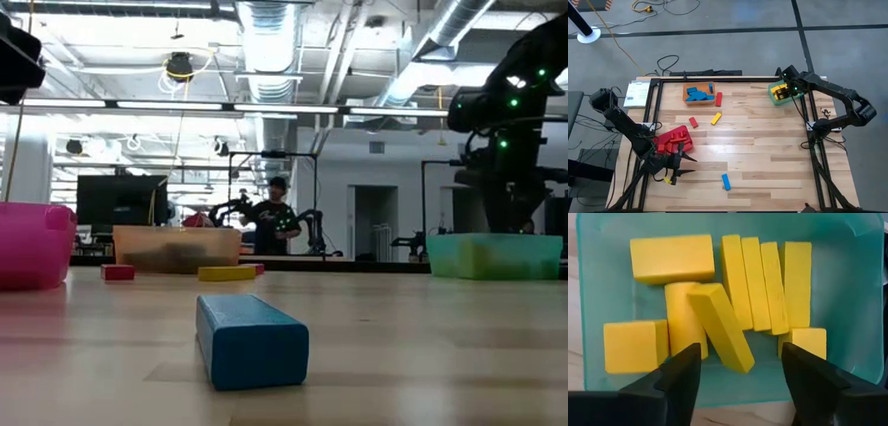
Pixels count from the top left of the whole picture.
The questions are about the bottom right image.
**Question:** With respect to the gripper, is the bin at (853, 323) located on the left or on the right?
**Answer:** Right.

**Question:** What is the distance between the camera and the bin at (853, 323)?
**Answer:** 15.3 cm.

